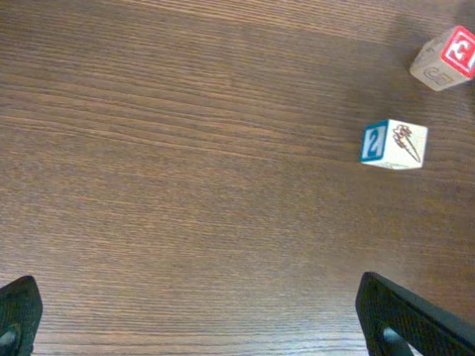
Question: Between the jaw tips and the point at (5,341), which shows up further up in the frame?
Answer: The jaw tips

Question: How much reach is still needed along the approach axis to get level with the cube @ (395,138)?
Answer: 14.6 centimeters

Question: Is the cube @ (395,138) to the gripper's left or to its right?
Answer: Right

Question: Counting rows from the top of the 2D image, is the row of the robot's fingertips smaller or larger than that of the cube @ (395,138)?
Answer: Larger

